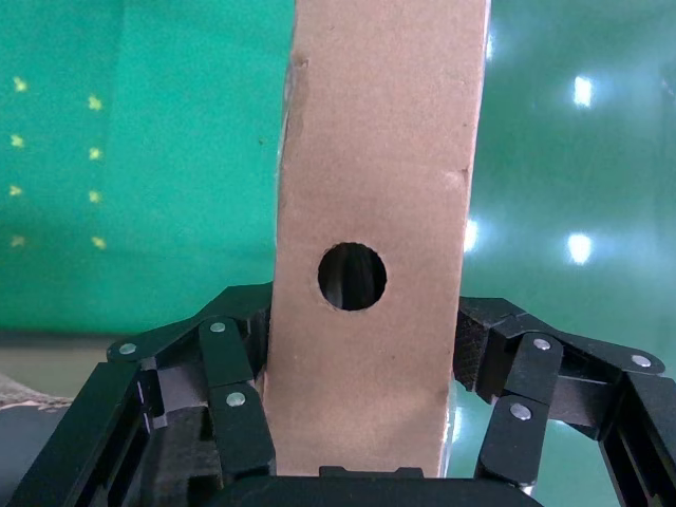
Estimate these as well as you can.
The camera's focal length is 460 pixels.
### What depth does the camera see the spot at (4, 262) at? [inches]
17.5 inches

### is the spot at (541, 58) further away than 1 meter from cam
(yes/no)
no

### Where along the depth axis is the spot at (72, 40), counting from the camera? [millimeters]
473 millimeters

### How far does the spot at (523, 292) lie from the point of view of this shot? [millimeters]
709 millimeters

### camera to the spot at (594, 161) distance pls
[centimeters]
76.4 centimeters

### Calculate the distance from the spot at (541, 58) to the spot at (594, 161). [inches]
7.4 inches

